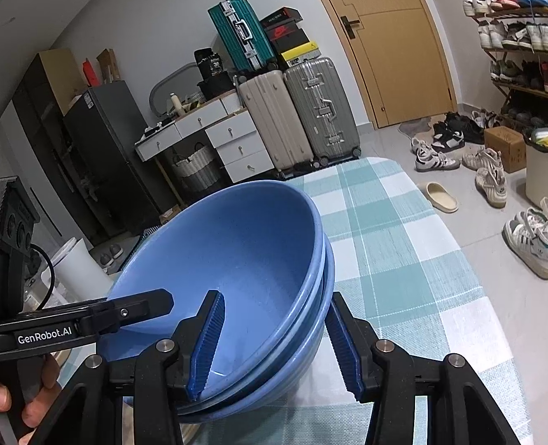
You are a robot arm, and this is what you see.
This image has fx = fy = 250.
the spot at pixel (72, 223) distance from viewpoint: 294.1 cm
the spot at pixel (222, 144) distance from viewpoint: 215.7 cm
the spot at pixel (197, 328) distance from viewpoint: 8.5 cm
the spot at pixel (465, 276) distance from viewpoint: 25.1 cm
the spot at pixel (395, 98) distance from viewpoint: 239.0 cm
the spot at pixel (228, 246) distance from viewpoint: 19.0 cm
